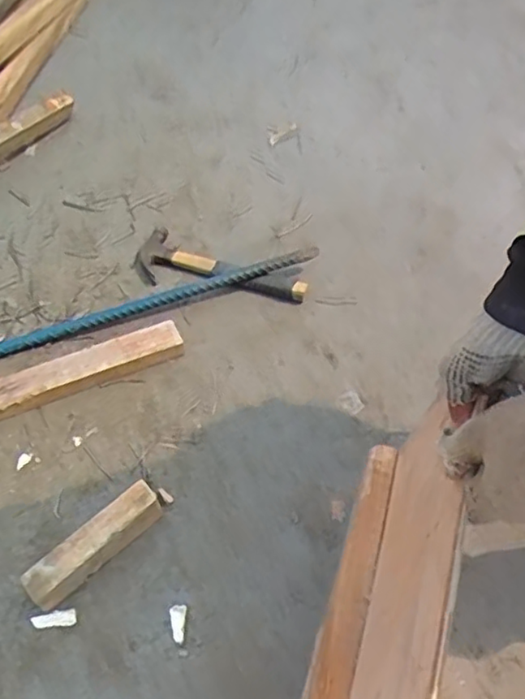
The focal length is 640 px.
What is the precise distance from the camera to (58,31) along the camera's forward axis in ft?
4.535

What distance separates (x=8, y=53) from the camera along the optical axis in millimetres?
1228

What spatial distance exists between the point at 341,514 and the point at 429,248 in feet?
1.970

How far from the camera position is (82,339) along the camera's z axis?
1.119 meters

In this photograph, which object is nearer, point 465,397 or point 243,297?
point 465,397

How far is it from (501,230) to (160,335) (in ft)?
2.743

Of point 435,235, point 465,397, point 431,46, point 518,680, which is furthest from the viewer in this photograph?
point 431,46

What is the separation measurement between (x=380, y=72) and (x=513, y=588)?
1346mm

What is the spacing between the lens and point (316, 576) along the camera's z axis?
0.933 meters

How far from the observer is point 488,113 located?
5.073ft

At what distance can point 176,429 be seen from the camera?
1.055m

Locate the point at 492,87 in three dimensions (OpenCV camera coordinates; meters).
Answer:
(0.591, -0.672, 1.642)

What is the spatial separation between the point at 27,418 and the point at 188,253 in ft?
1.444

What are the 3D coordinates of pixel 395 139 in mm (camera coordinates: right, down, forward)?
(315, -498, 1513)

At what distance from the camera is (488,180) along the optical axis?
145.1 centimetres

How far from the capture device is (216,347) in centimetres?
112.3

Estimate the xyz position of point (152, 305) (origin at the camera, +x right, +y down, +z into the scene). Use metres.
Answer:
(-0.201, -0.080, 1.161)

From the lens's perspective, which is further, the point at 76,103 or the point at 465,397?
the point at 76,103

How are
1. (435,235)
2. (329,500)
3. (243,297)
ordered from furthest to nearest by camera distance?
(435,235)
(243,297)
(329,500)

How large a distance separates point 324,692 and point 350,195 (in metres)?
1.004

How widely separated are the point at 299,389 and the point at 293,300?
0.603 feet

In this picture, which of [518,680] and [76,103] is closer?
[518,680]

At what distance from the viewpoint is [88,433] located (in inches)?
40.93
